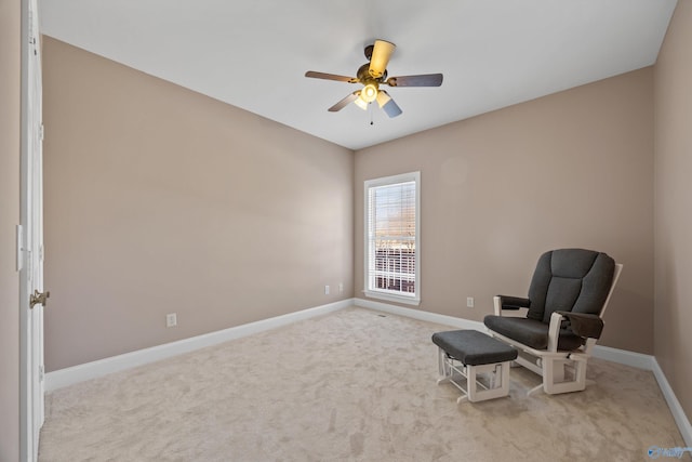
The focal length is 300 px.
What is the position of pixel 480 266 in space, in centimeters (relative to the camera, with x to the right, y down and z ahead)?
(170, 45, 379)

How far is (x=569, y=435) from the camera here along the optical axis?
5.98ft

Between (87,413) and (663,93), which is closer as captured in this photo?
(87,413)

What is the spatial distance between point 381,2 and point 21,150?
2.08 m

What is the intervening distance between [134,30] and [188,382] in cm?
279

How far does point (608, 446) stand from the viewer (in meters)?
1.73

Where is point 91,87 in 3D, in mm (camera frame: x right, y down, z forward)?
(-2171, -1226, 2561)

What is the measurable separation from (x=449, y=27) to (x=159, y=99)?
2711 millimetres

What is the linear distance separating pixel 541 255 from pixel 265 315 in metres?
3.27

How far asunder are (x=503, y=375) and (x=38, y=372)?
9.84 feet

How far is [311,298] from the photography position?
14.6 ft

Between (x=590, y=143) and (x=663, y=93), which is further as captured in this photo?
(x=590, y=143)

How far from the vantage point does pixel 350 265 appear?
5191 millimetres

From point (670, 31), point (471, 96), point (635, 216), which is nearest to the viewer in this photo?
point (670, 31)

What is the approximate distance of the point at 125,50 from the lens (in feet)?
8.27

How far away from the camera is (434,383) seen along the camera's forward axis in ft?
7.99

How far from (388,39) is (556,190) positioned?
7.74ft

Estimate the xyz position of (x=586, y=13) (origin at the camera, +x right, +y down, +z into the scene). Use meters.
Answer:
(1.66, -1.50, 2.08)

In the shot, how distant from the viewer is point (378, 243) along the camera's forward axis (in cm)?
501

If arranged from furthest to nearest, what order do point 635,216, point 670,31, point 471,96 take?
point 471,96, point 635,216, point 670,31

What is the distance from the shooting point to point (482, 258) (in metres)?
3.77

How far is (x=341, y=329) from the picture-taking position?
3836 mm
